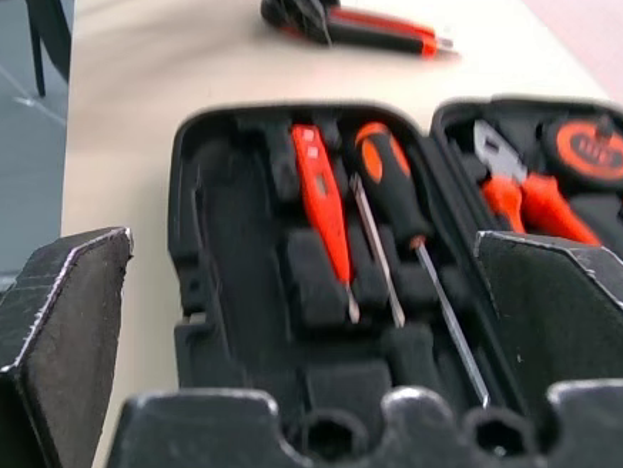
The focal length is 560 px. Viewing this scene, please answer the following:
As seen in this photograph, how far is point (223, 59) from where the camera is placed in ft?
1.288

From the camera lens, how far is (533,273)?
0.281 feet

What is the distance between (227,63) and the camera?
1.282ft

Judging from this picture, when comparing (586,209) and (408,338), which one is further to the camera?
(586,209)

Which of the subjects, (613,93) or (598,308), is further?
(613,93)

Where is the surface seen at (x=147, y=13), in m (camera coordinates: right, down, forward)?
(-0.124, -0.167, 0.420)

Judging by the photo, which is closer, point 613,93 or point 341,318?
point 341,318

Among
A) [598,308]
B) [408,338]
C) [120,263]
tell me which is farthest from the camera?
[408,338]

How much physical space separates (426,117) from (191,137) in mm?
161

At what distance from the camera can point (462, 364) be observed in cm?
24.9

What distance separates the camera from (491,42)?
454 millimetres

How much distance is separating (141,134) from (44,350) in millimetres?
292

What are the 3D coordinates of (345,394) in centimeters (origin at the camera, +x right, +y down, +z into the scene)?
(1.3, 6.2, 22.2)

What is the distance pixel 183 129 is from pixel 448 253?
0.150 metres

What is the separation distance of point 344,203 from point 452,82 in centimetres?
16.8

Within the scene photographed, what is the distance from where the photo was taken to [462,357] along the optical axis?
0.816 ft

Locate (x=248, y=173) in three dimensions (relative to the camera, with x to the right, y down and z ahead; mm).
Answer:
(-34, -34, 313)

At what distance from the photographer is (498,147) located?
0.332 meters

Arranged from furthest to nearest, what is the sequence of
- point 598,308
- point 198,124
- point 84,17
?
1. point 84,17
2. point 198,124
3. point 598,308

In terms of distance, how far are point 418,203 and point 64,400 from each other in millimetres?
249

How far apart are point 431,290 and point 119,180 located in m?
0.175

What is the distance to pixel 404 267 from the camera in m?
0.268

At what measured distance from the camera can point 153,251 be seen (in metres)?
0.279
